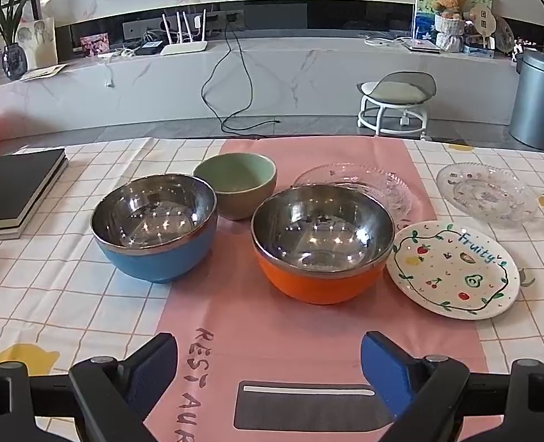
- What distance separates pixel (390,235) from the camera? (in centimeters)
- 34.5 cm.
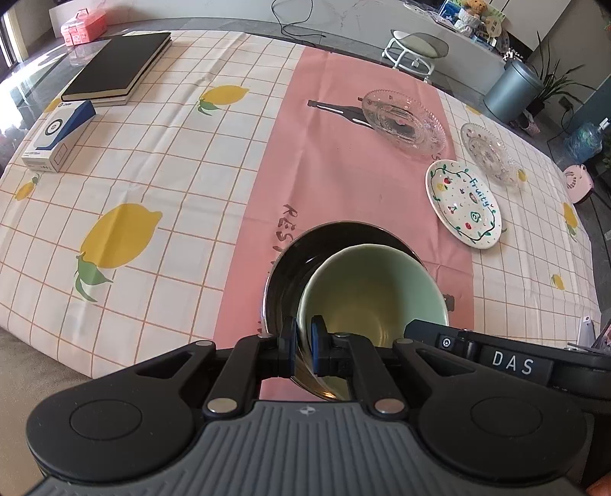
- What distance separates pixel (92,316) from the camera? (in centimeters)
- 21.9 cm.
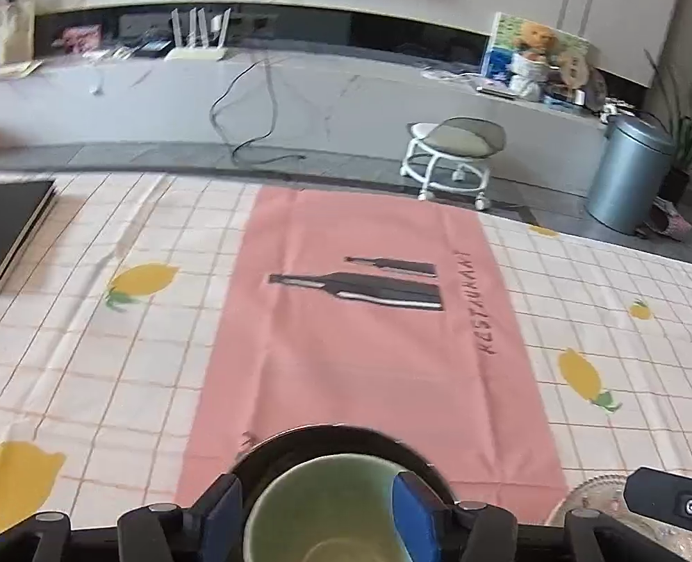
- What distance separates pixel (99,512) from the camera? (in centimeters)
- 28.5 cm.
